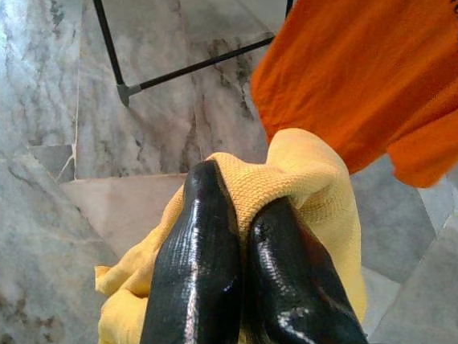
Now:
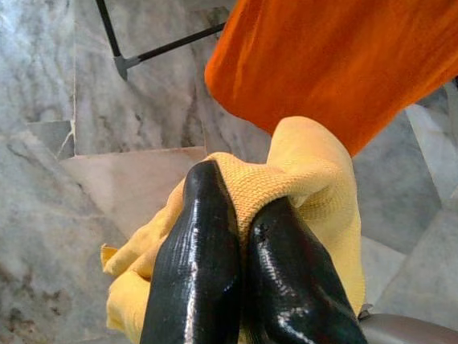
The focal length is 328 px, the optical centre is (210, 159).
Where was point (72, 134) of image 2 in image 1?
[73, 158]
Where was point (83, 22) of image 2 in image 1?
[88, 50]
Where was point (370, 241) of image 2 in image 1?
[365, 270]
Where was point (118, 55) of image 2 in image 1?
[121, 82]
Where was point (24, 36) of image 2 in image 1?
[31, 63]
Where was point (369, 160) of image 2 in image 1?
[363, 189]
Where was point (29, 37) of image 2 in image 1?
[35, 64]
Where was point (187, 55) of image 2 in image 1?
[187, 84]
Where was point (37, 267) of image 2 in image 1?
[31, 291]
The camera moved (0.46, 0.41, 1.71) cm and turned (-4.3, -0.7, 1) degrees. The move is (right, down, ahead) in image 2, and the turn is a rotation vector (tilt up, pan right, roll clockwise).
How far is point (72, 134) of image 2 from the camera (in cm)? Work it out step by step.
Same point in image 1: (73, 158)
Lens distortion: small
Without the rotation = (73, 158) rotated by (4.3, 0.7, -1) degrees = (77, 136)
Parallax in x = 77 - 72 = 5 px, too small to triangulate
Estimated depth ~ 76.5 cm
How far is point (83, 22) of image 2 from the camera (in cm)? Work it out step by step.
Same point in image 1: (88, 50)
Lens distortion: small
Without the rotation = (88, 50) rotated by (4.3, 0.7, -1) degrees = (87, 25)
Parallax in x = 87 - 83 = 4 px, too small to triangulate
Estimated depth ~ 88.1 cm
